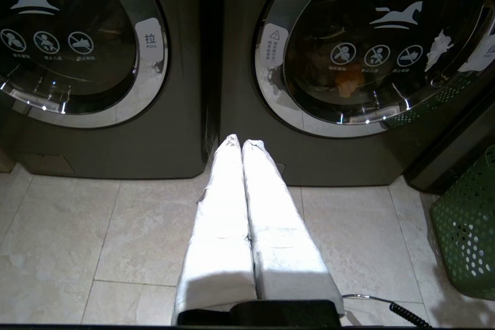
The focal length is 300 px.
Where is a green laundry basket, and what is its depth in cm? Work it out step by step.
Pixel: (469, 212)
Opposite edges: (469, 168), (469, 295)
Span in the image = 295 - 168 = 127 px
True span: about 36.8 cm
Distance = focal length * true span / span in the image = 300 * 36.8 / 127 = 86.9 cm
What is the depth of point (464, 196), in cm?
86.8
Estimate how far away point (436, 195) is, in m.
1.082
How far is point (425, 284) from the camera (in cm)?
90.7
